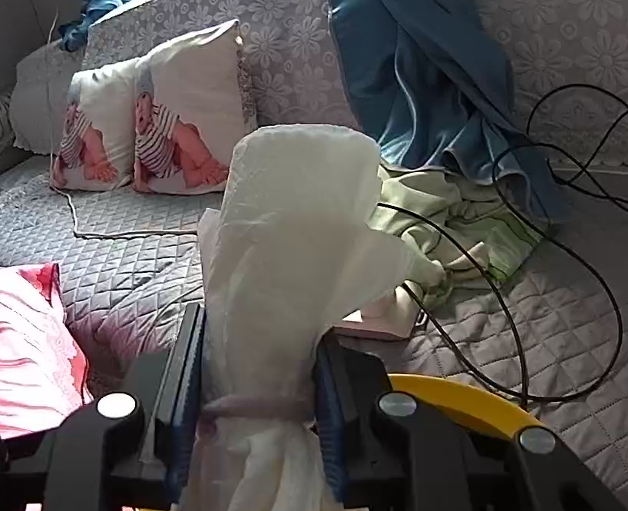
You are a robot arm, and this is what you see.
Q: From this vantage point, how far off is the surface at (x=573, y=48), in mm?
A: 636
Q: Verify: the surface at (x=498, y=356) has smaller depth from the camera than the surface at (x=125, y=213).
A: yep
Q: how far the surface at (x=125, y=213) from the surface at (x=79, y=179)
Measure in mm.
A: 352
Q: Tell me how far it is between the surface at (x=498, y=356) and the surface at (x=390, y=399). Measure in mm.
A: 397
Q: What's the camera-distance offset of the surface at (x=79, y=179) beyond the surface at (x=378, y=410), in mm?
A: 1159
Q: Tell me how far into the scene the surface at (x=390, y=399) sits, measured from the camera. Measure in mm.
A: 83
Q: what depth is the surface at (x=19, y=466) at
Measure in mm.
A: 61
